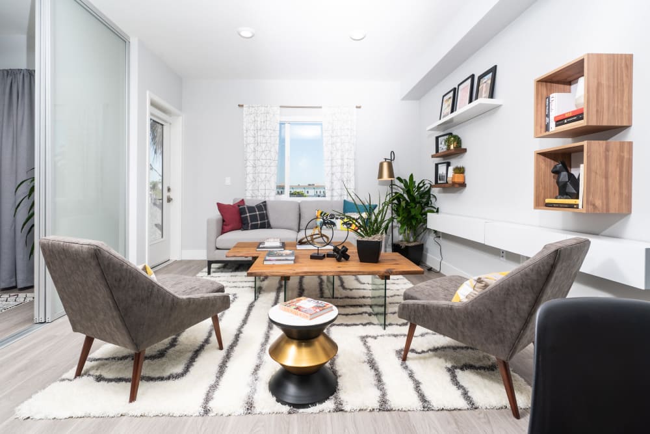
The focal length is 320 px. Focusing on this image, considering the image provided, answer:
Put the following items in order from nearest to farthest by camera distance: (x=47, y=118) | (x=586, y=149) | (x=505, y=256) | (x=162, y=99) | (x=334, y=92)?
(x=586, y=149)
(x=47, y=118)
(x=505, y=256)
(x=162, y=99)
(x=334, y=92)

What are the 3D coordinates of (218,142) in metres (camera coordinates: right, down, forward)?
(-1.57, -1.10, 4.66)

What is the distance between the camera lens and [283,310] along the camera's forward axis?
4.98 feet

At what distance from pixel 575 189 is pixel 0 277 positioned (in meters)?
4.61

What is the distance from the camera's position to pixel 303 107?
4.69 metres

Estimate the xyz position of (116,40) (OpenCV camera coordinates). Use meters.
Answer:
(-2.06, -1.74, 3.14)

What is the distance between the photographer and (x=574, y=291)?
2031 millimetres

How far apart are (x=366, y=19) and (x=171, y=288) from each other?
2875 mm

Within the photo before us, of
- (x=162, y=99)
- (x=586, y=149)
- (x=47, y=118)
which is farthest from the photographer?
(x=162, y=99)

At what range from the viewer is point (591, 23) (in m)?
1.88

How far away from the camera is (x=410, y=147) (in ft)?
15.8

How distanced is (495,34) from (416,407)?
10.0 feet

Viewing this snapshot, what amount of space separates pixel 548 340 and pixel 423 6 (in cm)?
304

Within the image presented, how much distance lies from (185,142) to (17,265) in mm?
2425

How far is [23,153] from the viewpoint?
2.97 m

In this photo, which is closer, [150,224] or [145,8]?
[145,8]

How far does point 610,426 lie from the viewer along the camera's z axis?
1.92 ft

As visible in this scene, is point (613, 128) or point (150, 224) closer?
point (613, 128)

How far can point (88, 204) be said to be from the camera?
2723 mm

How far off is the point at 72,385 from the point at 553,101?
9.74 feet

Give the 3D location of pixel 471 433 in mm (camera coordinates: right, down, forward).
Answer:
(576, 848, 1249)

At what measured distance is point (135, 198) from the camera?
3369mm

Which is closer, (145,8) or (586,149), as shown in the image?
(586,149)
